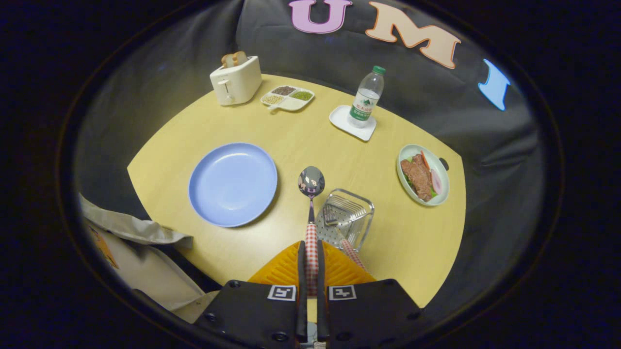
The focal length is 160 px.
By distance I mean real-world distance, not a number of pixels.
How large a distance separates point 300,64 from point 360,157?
0.570 metres

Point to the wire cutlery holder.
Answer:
(346, 218)

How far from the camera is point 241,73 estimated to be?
0.335m

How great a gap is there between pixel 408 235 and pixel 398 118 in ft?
1.554

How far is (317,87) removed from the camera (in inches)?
21.24

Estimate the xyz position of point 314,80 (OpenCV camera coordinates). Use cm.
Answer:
(0.3, -52.2, 58.1)

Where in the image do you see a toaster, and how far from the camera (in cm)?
[236,80], 34.6 cm

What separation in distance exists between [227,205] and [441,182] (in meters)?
0.587

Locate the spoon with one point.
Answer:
(311,204)

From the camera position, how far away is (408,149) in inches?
15.72

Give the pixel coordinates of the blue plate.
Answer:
[233, 183]

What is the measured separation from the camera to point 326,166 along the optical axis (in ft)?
1.228

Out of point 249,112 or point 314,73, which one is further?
point 314,73

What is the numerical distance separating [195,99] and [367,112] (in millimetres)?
970

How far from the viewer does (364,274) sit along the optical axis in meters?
0.084

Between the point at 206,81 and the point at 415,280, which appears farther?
the point at 206,81

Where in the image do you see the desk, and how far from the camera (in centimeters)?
[290,146], 39.2 centimeters

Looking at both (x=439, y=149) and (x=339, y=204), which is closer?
(x=339, y=204)

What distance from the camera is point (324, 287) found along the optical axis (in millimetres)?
72

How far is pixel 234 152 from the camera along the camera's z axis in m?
0.348

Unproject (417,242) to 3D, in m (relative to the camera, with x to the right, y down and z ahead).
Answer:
(0.259, 0.175, 0.305)

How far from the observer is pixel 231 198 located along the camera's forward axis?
1.012ft

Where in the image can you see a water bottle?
(367, 97)
